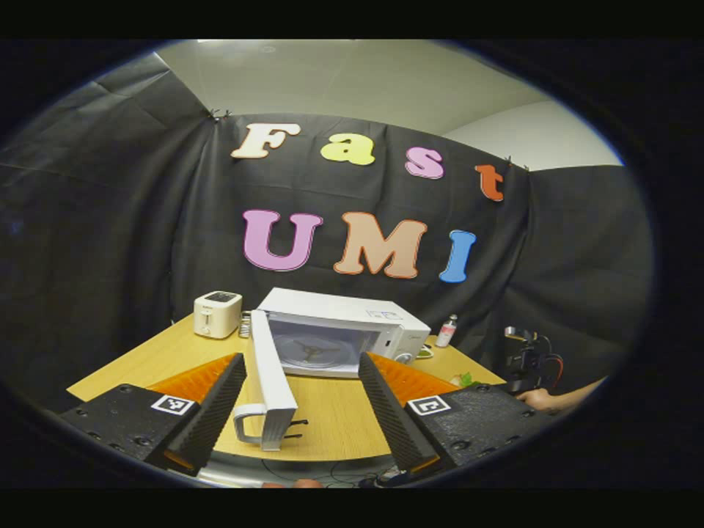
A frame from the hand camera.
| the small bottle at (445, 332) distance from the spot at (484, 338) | 27.2 cm |
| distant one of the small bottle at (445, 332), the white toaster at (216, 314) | the small bottle |
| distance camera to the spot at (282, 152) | 77.7 cm |
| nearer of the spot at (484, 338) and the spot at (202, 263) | the spot at (202, 263) |
